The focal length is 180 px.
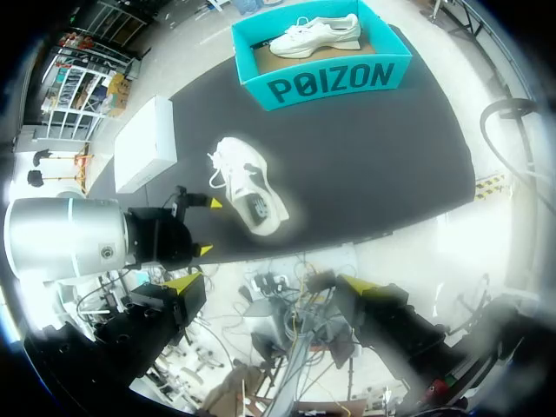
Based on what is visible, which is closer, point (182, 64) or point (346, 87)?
point (346, 87)

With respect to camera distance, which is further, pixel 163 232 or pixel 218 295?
pixel 218 295

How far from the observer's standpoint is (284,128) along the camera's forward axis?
0.46m

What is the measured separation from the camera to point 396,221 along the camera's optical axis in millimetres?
393

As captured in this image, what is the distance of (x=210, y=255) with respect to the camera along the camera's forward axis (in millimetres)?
579

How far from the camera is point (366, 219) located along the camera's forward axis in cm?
41.9

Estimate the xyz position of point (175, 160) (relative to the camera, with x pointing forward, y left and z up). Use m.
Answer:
(0.587, 0.352, 0.185)

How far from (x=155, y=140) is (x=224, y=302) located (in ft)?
4.94

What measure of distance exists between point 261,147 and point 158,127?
39.5 centimetres

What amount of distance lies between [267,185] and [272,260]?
2.744ft

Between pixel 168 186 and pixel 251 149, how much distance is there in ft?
1.24

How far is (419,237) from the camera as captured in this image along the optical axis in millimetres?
971

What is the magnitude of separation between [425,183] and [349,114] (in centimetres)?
27.5

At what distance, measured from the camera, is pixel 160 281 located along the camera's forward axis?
1686 mm

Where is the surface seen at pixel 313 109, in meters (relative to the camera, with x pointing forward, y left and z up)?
(0.432, -0.110, 0.274)

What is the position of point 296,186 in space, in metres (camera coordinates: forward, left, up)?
(0.468, -0.062, 0.063)

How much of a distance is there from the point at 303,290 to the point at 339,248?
1.228 ft

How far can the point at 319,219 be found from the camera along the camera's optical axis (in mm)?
458

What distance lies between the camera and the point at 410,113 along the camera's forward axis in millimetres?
343

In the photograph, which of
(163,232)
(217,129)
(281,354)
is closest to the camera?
(163,232)

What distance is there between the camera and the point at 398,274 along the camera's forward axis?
1037mm

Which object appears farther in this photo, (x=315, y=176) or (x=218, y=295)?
(x=218, y=295)

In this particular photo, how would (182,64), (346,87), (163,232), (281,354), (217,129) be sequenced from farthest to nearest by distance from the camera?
1. (182,64)
2. (281,354)
3. (217,129)
4. (346,87)
5. (163,232)
